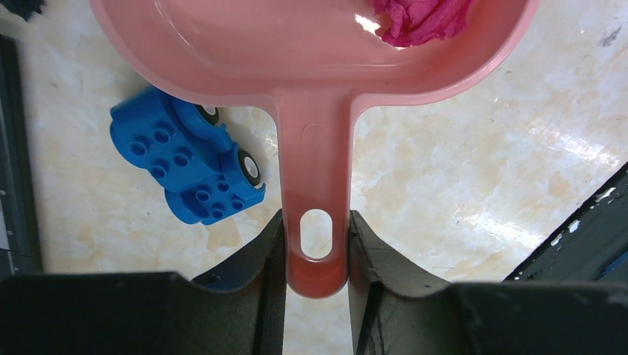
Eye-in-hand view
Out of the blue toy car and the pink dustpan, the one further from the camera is the blue toy car.
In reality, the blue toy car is 4.7 cm wide.
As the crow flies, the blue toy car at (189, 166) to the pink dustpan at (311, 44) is 10.2 cm.
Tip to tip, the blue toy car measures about 9.1 cm.
